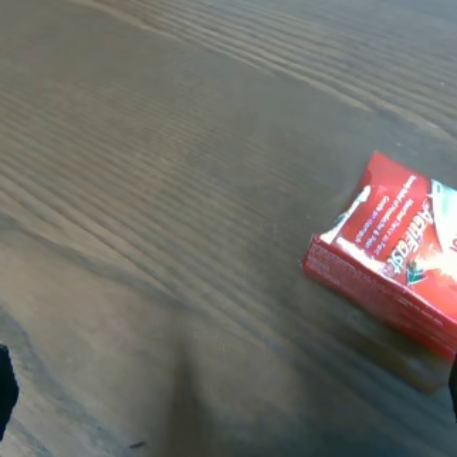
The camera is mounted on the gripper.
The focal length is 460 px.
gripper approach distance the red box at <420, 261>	9.8 cm
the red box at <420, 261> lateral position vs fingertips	Right: 8.8 cm
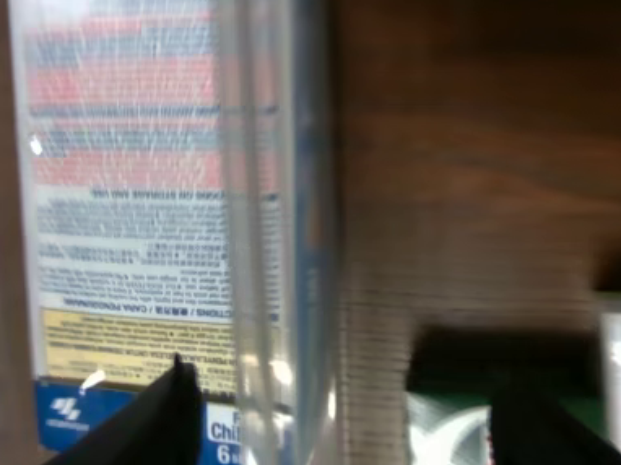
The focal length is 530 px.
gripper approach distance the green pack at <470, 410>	5.4 cm
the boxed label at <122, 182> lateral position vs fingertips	Left: 7.7 cm
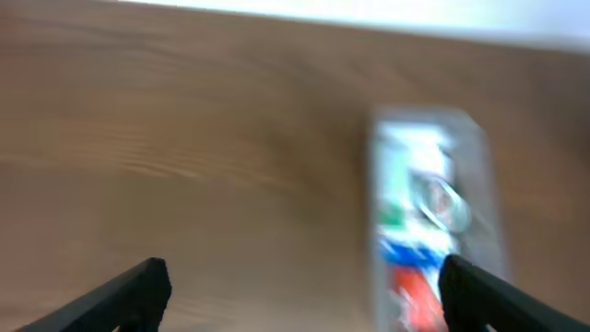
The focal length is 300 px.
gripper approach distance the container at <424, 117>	32.4 cm
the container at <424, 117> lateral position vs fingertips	Right: 17.3 cm
